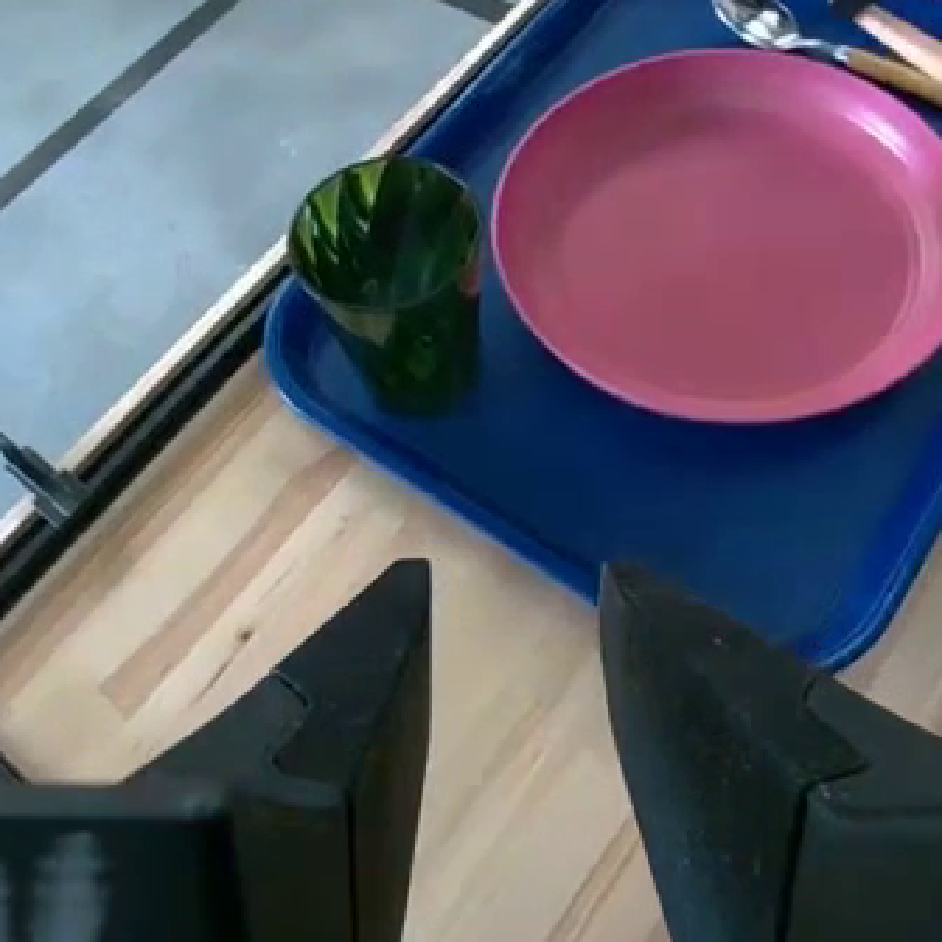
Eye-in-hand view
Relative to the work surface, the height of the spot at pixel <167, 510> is 0 cm.
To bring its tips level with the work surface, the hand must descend 32 cm.
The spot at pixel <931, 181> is 3 cm above the work surface.
